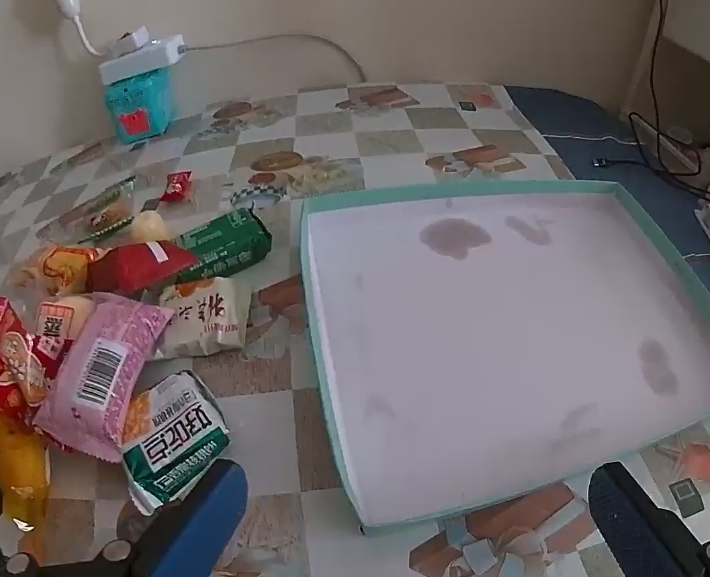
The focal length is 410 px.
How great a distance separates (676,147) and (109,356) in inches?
29.18

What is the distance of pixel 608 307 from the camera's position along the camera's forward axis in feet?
0.861

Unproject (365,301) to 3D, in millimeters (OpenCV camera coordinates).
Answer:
(7, 8, 274)

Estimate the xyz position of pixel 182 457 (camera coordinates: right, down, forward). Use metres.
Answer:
(-0.089, 0.080, 0.183)

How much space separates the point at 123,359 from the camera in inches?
7.79

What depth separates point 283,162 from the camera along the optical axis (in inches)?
15.91

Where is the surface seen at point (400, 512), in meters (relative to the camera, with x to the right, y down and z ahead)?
(0.020, 0.111, 0.183)

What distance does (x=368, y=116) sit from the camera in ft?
1.540

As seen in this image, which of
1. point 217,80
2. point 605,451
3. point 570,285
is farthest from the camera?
point 217,80

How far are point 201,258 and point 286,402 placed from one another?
123mm

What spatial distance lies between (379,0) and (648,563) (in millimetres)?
608

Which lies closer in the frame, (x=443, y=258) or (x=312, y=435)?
(x=312, y=435)

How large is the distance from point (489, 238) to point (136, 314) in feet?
0.846

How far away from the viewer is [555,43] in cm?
50.7

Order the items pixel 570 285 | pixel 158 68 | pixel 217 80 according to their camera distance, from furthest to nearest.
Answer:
pixel 217 80
pixel 158 68
pixel 570 285

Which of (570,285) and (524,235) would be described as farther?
(524,235)

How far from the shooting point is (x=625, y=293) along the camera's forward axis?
0.272 m

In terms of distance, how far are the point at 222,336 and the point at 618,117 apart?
0.685m

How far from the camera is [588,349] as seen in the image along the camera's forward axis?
9.45 inches

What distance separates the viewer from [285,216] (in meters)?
0.344

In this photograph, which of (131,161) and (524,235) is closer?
(524,235)

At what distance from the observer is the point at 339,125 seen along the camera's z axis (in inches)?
17.99

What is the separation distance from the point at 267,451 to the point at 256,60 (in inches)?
20.11
